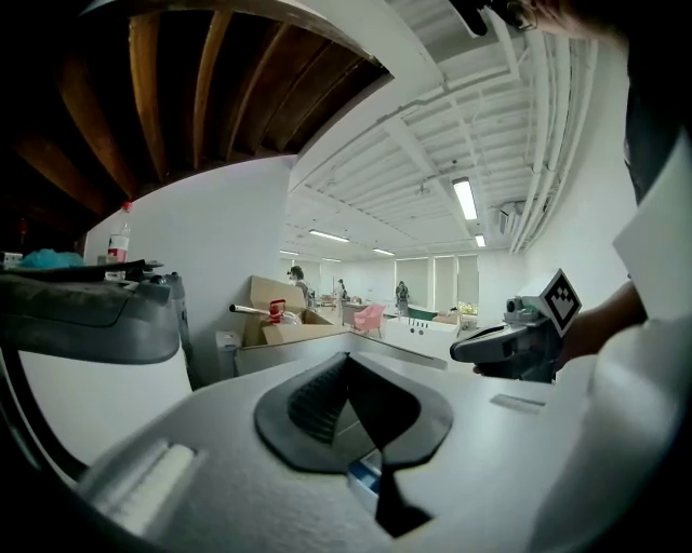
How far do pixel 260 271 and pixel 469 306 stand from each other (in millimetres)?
6206

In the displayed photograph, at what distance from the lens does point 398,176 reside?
6.876 feet

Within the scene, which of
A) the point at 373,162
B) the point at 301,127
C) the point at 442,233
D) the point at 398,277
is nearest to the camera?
the point at 301,127

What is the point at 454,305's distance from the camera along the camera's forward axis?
5.039m

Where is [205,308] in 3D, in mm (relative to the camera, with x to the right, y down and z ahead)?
(-1172, 295, 1111)

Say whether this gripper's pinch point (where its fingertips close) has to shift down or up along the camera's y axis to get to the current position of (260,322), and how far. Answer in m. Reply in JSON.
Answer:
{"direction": "down", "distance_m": 0.229}

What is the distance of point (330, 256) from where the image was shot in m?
5.909

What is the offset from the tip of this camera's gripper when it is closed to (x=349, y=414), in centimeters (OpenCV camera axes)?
(0.1, 23.6, 16.3)

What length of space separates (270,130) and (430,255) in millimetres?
5711

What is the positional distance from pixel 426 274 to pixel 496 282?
7.721ft

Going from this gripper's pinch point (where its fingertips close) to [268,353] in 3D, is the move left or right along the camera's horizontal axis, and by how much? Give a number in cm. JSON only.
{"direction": "left", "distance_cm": 28.4}

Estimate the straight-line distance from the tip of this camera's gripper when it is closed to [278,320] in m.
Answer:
0.900

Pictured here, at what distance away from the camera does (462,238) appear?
420.2cm

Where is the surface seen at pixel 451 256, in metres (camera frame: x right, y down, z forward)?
(3.786, -0.606, 5.232)

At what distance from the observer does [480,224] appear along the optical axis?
3.216 meters

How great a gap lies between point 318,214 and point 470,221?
3.554 meters

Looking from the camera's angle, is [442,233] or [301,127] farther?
[442,233]

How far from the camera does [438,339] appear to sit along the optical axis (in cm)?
294.3

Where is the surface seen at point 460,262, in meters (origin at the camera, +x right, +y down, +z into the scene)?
(4.132, -0.377, 5.186)

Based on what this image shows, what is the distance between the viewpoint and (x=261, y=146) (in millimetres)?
1270

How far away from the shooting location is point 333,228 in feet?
14.405

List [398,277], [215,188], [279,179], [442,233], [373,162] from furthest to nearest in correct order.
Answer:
[398,277], [442,233], [373,162], [279,179], [215,188]

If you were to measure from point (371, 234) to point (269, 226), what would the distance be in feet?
11.955

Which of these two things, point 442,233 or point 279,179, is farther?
point 442,233

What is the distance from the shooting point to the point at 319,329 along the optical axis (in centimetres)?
98.8

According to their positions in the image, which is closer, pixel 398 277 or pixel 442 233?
pixel 442 233

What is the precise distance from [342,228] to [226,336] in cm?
384.9
